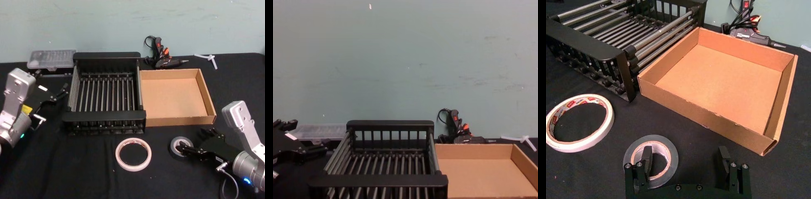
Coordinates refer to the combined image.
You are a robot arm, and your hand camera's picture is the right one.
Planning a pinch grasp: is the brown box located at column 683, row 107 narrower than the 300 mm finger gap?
yes
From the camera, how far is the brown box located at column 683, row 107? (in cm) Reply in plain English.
Along the camera's viewing axis, the brown box located at column 683, row 107 is 23.0 cm out.
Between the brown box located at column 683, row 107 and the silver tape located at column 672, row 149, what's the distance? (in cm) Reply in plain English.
Between the brown box located at column 683, row 107 and the silver tape located at column 672, row 149, the distance is 6.2 cm.
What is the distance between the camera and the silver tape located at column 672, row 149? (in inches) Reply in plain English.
Along the camera's viewing axis, the silver tape located at column 672, row 149 is 7.7 in out.
